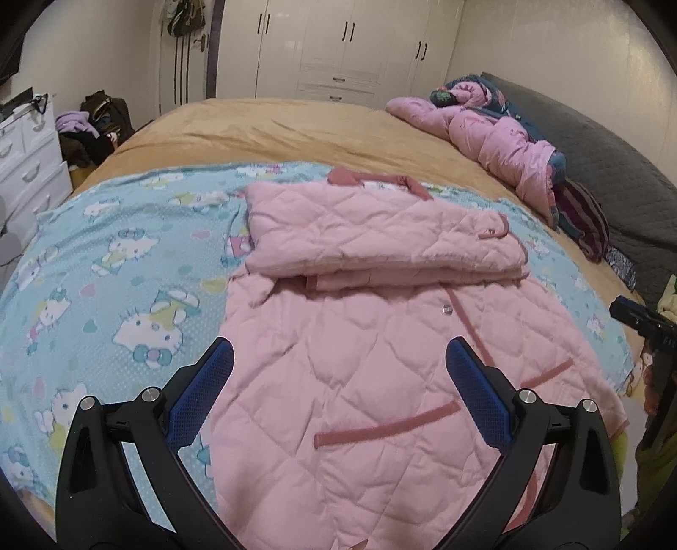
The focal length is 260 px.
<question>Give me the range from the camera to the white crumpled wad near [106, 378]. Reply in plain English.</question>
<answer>I don't see a white crumpled wad.</answer>
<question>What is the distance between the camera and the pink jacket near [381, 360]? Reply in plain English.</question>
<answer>The pink jacket near [381, 360] sits 24.8 cm from the camera.</answer>
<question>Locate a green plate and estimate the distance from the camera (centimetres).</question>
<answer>The camera can't see the green plate from here.</answer>
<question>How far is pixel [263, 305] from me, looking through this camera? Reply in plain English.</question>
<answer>The distance between the lens and pixel [263, 305] is 27.1 cm.</answer>
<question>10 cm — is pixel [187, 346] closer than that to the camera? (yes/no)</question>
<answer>no</answer>
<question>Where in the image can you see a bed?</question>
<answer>[296, 131]</answer>
